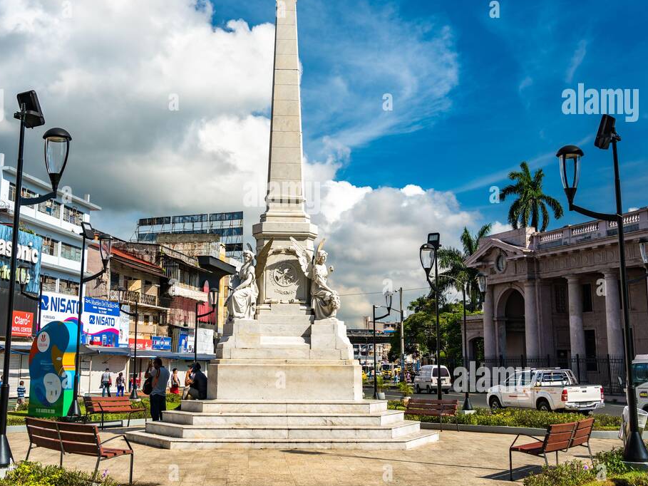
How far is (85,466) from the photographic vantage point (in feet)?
32.8

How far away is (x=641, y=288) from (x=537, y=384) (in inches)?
806

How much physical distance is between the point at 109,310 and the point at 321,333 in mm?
33906

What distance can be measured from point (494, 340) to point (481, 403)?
16.8m

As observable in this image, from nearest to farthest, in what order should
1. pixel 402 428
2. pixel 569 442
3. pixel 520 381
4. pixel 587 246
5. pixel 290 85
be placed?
1. pixel 569 442
2. pixel 402 428
3. pixel 290 85
4. pixel 520 381
5. pixel 587 246

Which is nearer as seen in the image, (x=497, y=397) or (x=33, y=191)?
(x=497, y=397)

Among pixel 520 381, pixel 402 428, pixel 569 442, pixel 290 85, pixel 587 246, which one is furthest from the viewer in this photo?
pixel 587 246

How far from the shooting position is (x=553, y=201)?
183 feet

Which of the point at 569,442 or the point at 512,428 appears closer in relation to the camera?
the point at 569,442

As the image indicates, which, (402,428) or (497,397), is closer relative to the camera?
(402,428)

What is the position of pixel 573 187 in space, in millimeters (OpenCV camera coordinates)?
(4243, -949, 11273)

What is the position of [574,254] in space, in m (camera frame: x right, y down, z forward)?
(16.67, 0.76, 44.27)

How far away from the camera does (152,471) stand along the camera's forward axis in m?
9.41

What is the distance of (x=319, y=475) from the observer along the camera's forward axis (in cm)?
926

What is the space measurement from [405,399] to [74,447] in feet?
69.4

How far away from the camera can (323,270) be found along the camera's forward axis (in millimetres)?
14783

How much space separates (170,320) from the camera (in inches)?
2233

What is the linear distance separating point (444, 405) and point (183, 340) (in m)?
44.1

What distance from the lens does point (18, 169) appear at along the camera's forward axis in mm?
9615

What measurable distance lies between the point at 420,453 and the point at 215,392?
4.35 metres

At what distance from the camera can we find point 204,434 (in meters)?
12.1

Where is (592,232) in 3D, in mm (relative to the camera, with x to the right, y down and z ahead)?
(17391, -695, 43153)

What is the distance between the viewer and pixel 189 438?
39.5 ft
